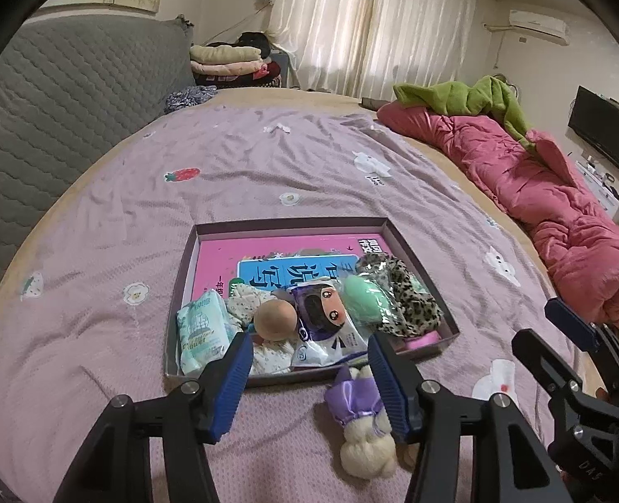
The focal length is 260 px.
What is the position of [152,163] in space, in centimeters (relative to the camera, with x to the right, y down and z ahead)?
(-37.2, -21.6, 49.7)

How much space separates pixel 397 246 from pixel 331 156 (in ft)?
1.056

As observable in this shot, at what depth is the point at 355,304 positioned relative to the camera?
9.28 inches

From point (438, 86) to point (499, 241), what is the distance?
2.465ft

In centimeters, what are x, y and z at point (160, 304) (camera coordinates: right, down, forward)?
(-18.0, 6.0, 26.4)

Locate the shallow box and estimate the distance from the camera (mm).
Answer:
(419, 269), 319 mm

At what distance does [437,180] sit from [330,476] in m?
0.647

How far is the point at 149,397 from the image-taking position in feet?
0.573

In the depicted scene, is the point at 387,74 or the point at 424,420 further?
the point at 387,74

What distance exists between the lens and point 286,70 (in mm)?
2101

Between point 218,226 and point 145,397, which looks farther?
point 218,226

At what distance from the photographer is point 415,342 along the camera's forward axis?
9.82 inches

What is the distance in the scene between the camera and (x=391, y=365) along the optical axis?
3.37 inches

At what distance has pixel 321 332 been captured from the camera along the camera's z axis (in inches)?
8.86

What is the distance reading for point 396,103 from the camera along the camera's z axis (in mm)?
930

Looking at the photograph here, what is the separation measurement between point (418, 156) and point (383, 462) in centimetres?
77.7

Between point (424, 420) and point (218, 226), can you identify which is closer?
point (424, 420)

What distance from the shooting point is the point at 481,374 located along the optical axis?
0.754ft
